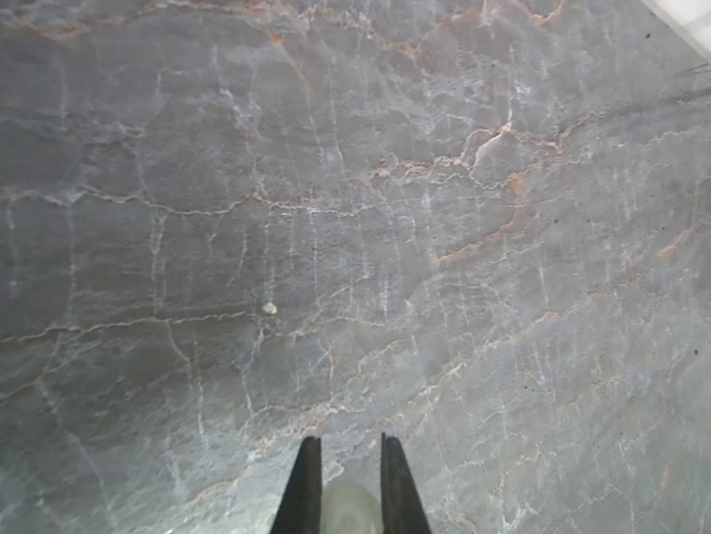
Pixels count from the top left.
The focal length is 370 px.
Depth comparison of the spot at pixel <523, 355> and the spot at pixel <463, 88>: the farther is the spot at pixel <523, 355>.
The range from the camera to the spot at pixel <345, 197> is 14cm.
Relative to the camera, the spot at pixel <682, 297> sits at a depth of 32cm.
